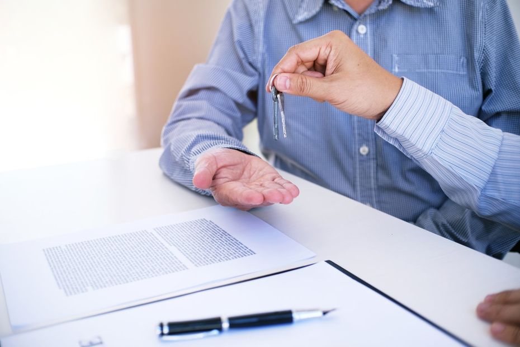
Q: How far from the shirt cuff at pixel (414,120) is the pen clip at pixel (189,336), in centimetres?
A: 36.1 cm
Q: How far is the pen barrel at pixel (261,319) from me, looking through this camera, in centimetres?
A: 54.6 cm
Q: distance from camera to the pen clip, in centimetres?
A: 53.8 cm
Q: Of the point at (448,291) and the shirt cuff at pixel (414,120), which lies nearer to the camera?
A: the point at (448,291)
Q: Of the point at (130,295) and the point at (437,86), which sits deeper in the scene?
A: the point at (437,86)
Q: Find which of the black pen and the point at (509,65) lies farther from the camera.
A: the point at (509,65)
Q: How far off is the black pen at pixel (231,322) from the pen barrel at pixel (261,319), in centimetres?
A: 2.4 cm
